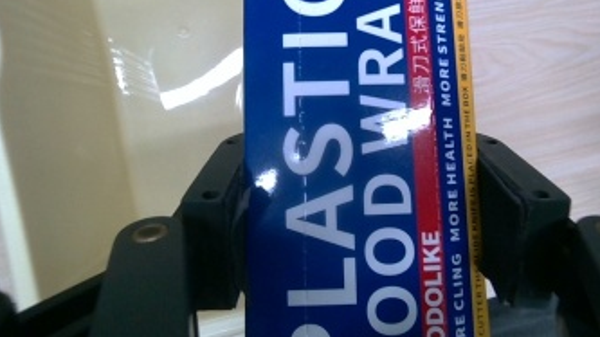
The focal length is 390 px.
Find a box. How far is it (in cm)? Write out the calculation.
Position in the image: (366, 283)
Opposite edges: (245, 135), (474, 133)
Size in pixels = √((474 - 245)² + (135 - 133)²) = 229 px
Physical size ≈ 5.1 cm
Depth = focal length × physical size / size in pixels = 390 × 5.1 / 229 = 8.7 cm
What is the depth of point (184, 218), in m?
0.072
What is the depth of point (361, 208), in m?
0.084
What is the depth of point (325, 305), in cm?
8.1
